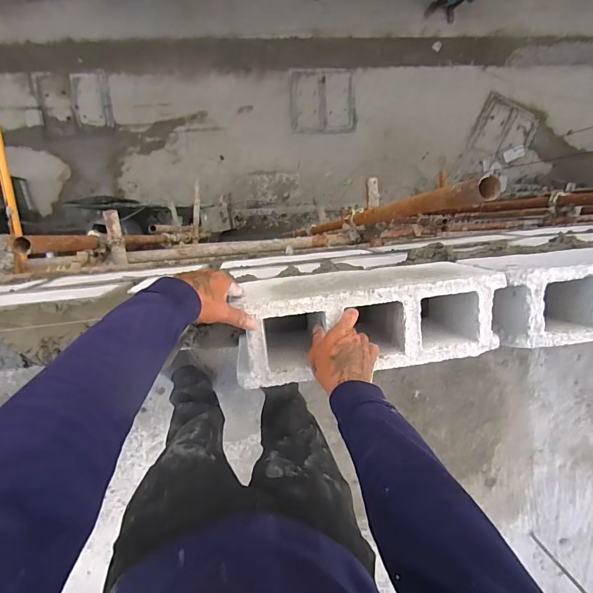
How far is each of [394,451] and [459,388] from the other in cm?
103.1

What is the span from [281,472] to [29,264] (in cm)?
118.8

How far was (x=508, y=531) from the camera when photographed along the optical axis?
131.5cm

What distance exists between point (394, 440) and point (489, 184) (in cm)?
54.7

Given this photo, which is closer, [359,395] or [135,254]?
[359,395]

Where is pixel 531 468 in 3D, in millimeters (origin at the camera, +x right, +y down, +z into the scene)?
(811, 593, 1334)

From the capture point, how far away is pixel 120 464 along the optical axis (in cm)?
115.1

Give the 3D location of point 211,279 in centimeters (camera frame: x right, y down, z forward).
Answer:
(-10.3, -2.1, 47.1)

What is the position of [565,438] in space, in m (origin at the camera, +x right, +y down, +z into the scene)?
(0.917, 0.486, 1.322)

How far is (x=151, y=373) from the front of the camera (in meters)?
0.367

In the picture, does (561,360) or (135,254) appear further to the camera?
(135,254)

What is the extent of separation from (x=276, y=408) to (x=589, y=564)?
1.398 meters

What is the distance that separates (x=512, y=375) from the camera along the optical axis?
49.68 inches

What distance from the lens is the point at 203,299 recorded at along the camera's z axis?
1.453 ft

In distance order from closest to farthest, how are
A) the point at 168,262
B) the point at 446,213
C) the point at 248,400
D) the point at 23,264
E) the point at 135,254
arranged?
the point at 168,262, the point at 248,400, the point at 23,264, the point at 135,254, the point at 446,213

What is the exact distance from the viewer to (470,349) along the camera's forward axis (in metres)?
0.569

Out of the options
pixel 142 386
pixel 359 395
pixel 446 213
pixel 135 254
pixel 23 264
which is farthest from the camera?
pixel 446 213

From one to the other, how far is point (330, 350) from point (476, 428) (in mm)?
1043

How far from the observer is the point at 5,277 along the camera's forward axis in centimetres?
102.4

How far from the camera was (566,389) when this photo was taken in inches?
50.57

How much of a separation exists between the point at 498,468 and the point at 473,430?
0.169 m

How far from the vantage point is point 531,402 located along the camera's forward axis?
4.232 ft
